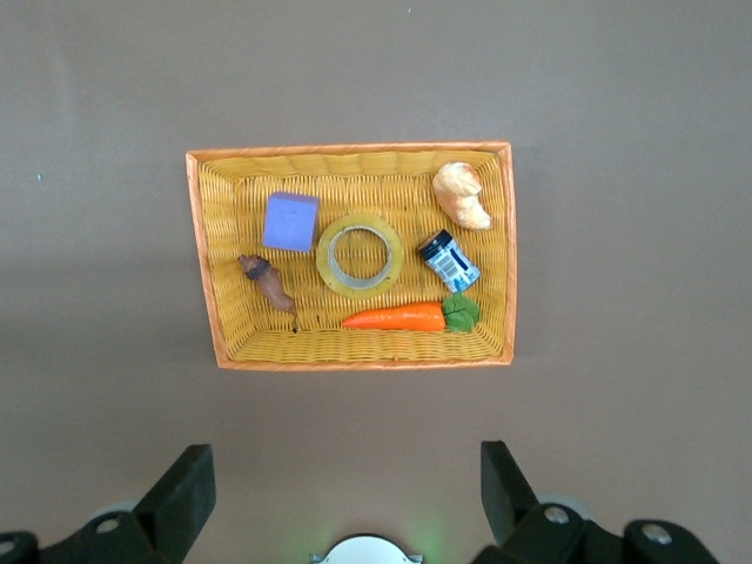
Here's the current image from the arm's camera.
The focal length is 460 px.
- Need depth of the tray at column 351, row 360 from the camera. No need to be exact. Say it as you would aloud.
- sixty centimetres
